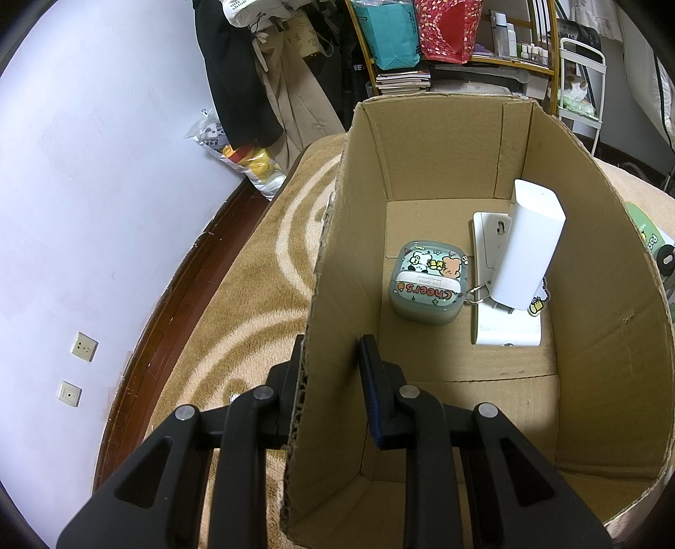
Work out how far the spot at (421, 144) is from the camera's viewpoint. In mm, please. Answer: Around 181 millimetres
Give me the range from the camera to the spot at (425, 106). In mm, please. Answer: Around 152 millimetres
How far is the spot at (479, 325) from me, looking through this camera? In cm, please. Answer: Around 14.6 centimetres
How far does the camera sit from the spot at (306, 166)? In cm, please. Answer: Around 39.3 centimetres
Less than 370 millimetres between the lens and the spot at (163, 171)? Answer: No
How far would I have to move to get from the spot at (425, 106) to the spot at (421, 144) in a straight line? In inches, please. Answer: Around 1.4 inches
